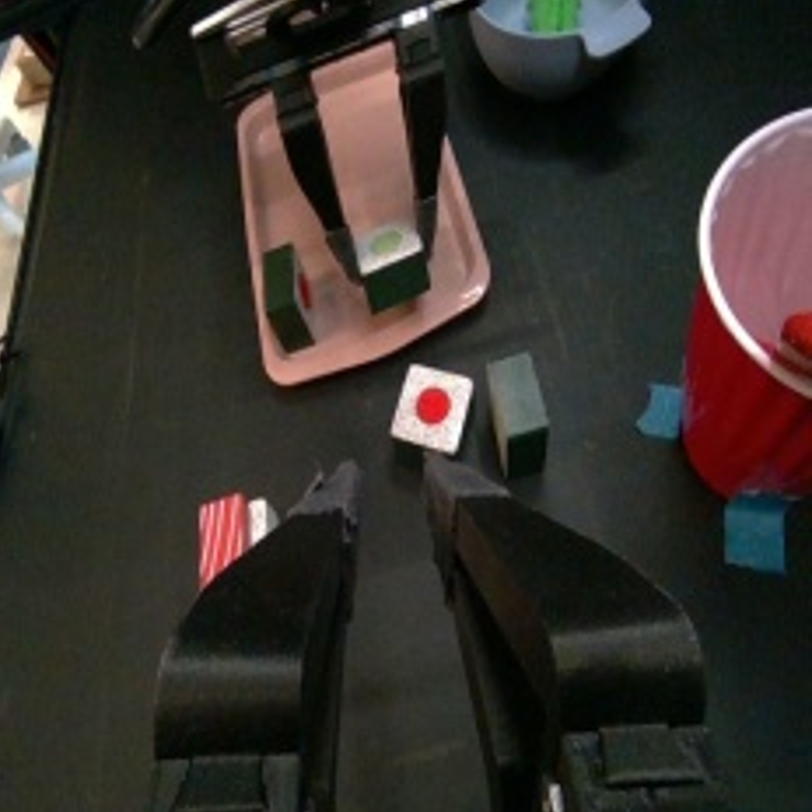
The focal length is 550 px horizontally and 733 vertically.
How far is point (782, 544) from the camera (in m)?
0.260
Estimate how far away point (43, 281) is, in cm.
47.4
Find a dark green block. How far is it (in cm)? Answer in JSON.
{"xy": [516, 393], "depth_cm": 28.2}
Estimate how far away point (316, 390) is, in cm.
36.1
